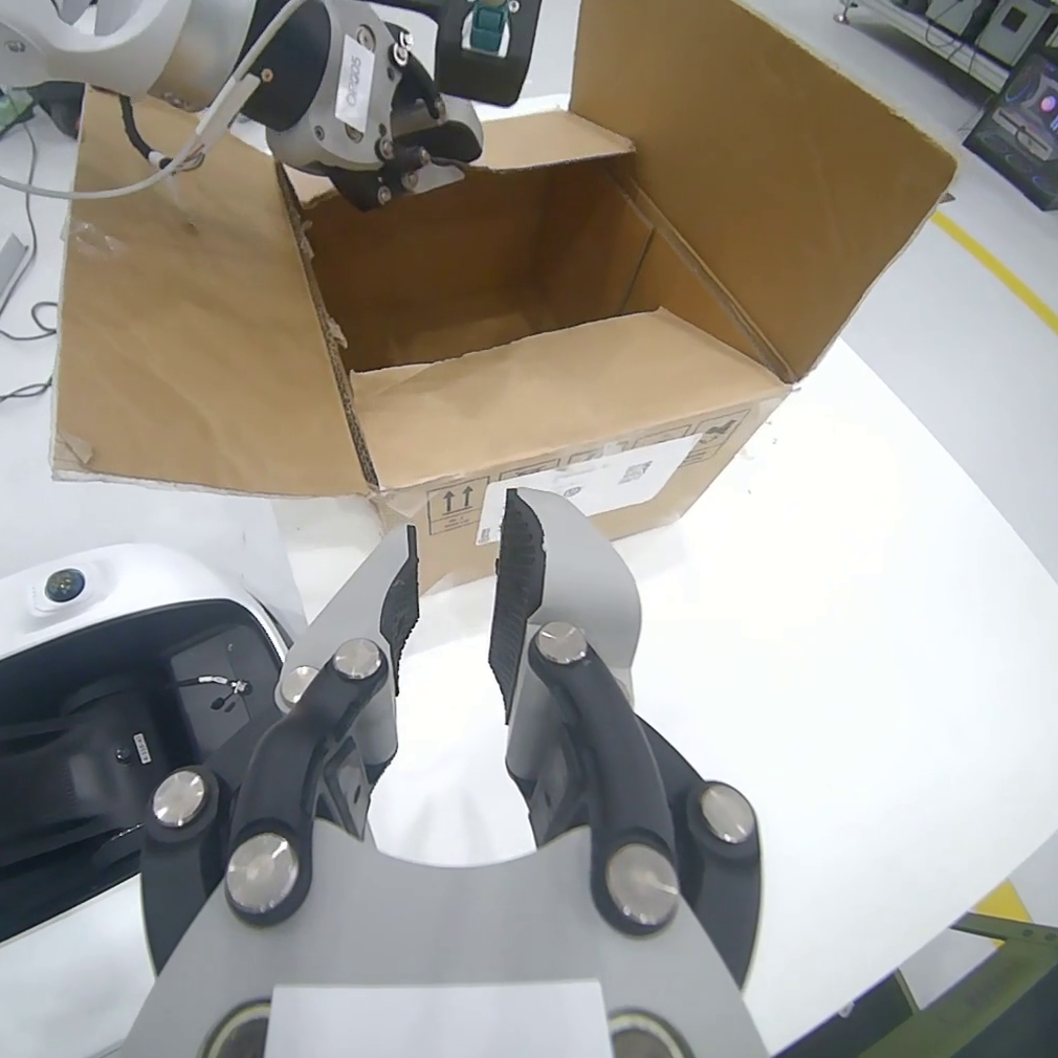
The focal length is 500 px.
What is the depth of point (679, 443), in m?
0.28
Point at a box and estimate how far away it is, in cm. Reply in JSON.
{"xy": [679, 247], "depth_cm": 30.8}
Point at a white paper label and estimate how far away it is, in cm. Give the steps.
Position in the image: (358, 63)
Endpoints: (349, 125), (360, 45)
Apparent size = sqrt((360 - 349)**2 + (125 - 45)**2) = 81 px
Physical size ~ 3.7 cm
Depth = focal length * physical size / apparent size = 500 * 3.7 / 81 = 22.8 cm
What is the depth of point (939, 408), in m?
1.22
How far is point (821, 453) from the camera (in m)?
0.43
